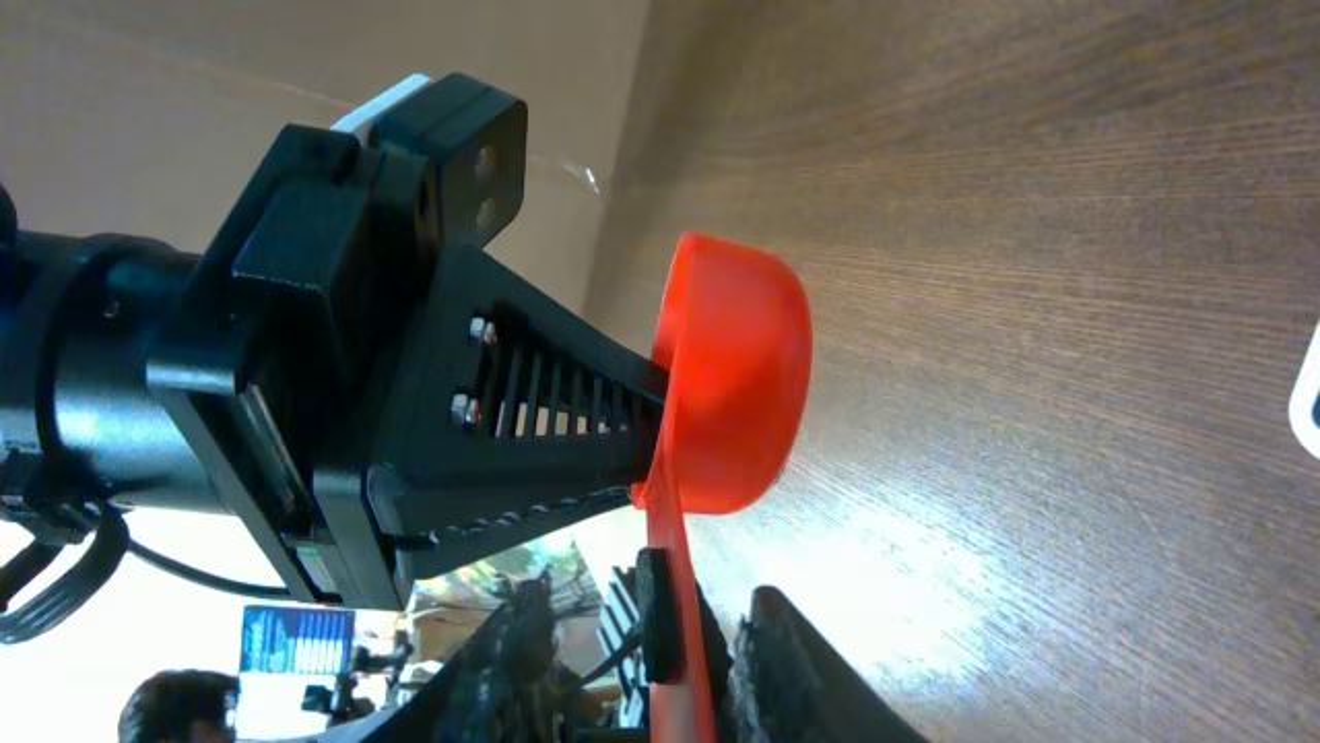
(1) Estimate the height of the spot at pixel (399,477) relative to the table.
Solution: Its height is 203 mm.
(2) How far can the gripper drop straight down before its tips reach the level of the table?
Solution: The tips are 168 mm up.
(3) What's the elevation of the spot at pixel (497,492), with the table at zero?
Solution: It's 185 mm up.
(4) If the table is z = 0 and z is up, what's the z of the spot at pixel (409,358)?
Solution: Its height is 205 mm.
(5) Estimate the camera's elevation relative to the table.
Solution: The camera is at 207 mm.
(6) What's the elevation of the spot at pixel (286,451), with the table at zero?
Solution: Its height is 222 mm.
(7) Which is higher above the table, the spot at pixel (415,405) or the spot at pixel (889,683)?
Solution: It's the spot at pixel (415,405).
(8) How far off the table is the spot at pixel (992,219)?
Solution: It's 0 mm up.
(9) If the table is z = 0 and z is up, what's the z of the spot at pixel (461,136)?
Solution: It's 201 mm up.
